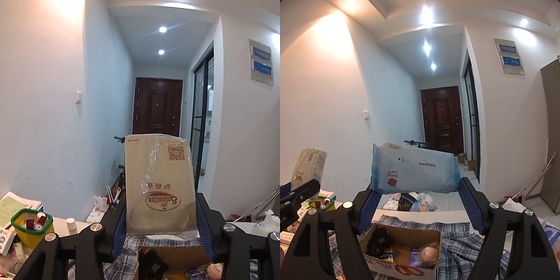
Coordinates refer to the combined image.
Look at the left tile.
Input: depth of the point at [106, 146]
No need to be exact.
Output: 213 cm
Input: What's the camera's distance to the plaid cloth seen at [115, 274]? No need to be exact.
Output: 29 cm
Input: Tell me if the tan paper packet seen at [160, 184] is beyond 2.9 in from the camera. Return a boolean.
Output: true
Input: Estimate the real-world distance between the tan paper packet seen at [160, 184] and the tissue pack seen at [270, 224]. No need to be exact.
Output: 54 cm
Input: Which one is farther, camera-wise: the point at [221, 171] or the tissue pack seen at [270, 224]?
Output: the point at [221, 171]
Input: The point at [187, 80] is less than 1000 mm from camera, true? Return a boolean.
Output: false
